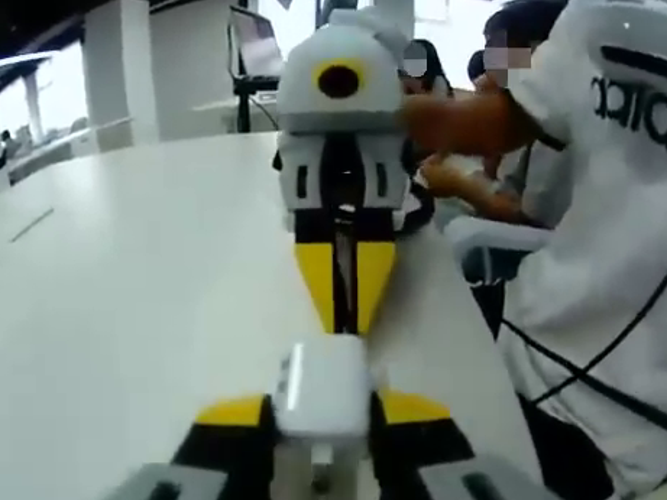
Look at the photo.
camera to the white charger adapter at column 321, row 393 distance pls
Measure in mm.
Its depth is about 100 millimetres.

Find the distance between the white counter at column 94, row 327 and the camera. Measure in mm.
Estimated at 161 millimetres.

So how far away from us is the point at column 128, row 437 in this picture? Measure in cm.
The point at column 128, row 437 sits about 10.2 centimetres away.

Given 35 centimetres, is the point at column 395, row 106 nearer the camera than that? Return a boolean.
true

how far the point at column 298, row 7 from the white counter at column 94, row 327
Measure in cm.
487.5 centimetres

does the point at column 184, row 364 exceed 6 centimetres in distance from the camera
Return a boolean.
true

